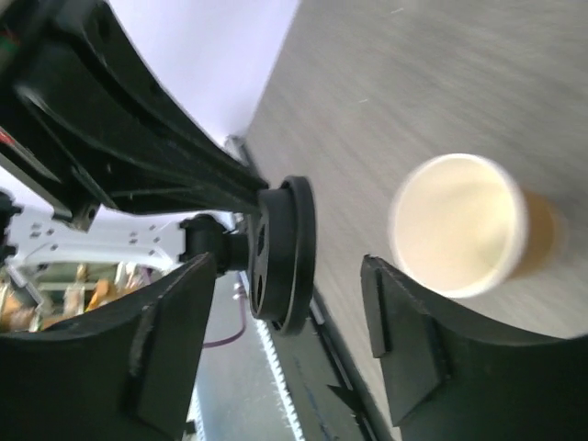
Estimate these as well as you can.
(1) Which way is the cup, left or right of the gripper jaws?
A) left
B) right
Solution: B
(2) how far do I still have to push forward to be even with the cup
A) 2.9 centimeters
B) 9.9 centimeters
C) 18.4 centimeters
D) 5.3 centimeters
Solution: B
